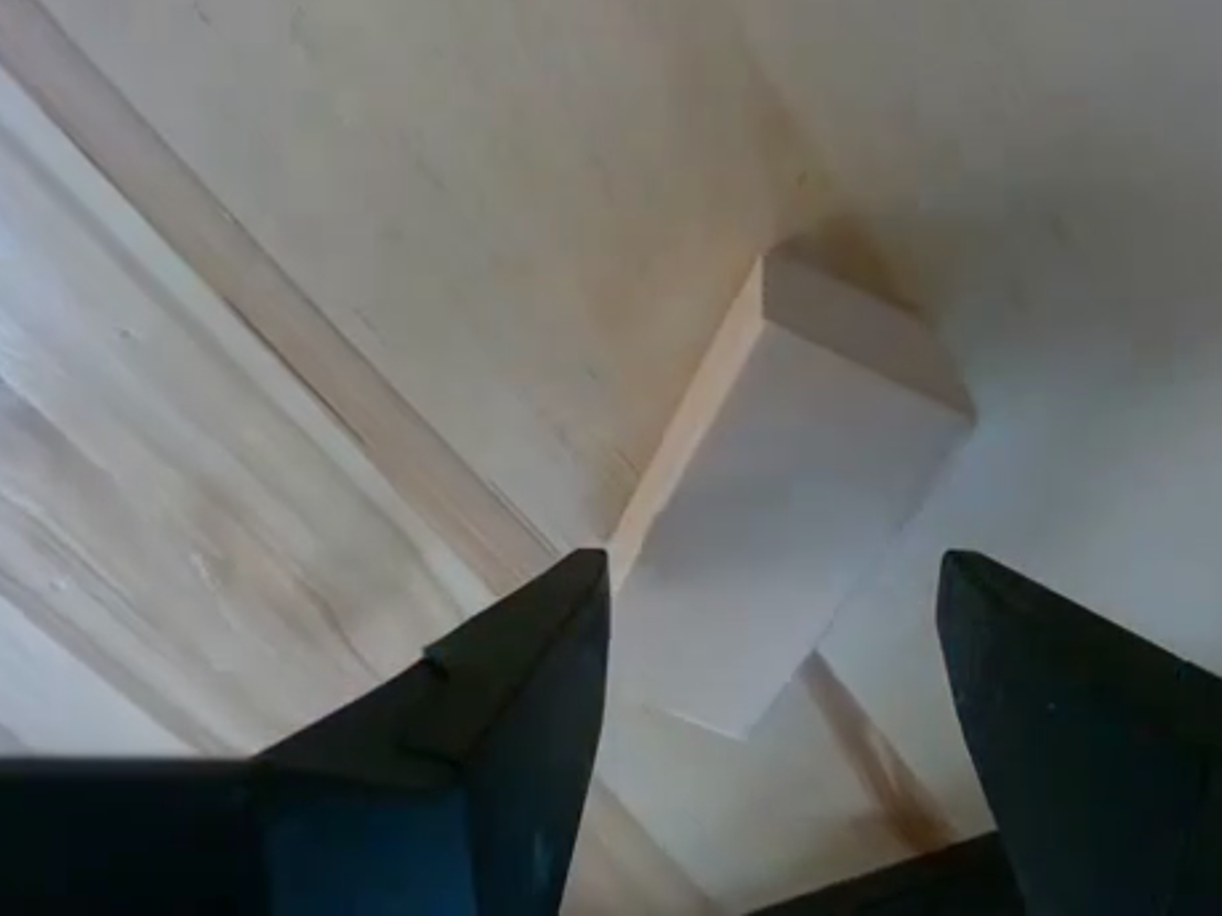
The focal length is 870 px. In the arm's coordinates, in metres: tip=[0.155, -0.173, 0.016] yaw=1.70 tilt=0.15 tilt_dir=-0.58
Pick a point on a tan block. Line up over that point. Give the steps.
Tan block: pixel (784, 533)
Where the gripper would land: (793, 548)
Offset right in the image ≈ -0.001 m
Offset up in the image ≈ 0.002 m
Image right, in the arm's axes = (cos(yaw), sin(yaw)) = (cos(1.70), sin(1.70)) = (-0.129, 0.992)
Image up, in the arm's axes = (-sin(yaw), cos(yaw)) = (-0.992, -0.129)
Move = offset right × image right + offset up × image up = -0.001 × (-0.129, 0.992) + 0.002 × (-0.992, -0.129) = (-0.002, -0.001) m
Target = tip + move = (0.155, -0.173) + (-0.002, -0.001) = (0.153, -0.174) m
Length of the move = √((-0.002)² + (-0.001)²) = 0.002 m
Already lined up (within 0.02 m)? 0.002 < 0.02, so yes
